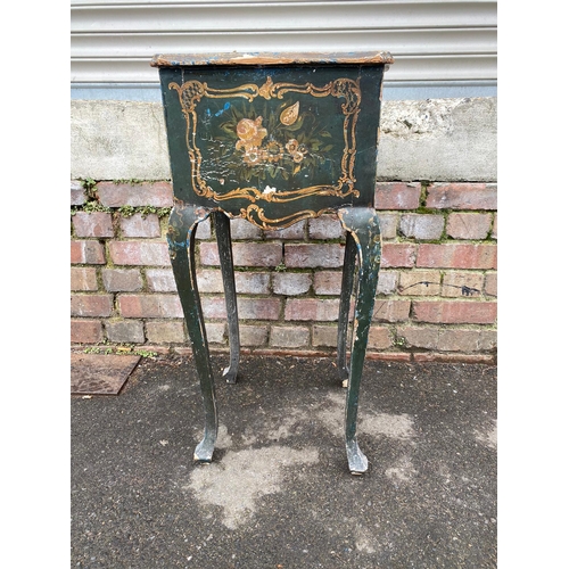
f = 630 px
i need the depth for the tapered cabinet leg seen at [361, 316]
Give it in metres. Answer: 1.23 metres
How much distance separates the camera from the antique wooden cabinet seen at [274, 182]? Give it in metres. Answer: 1.15 metres
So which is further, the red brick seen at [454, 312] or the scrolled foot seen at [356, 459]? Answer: the red brick
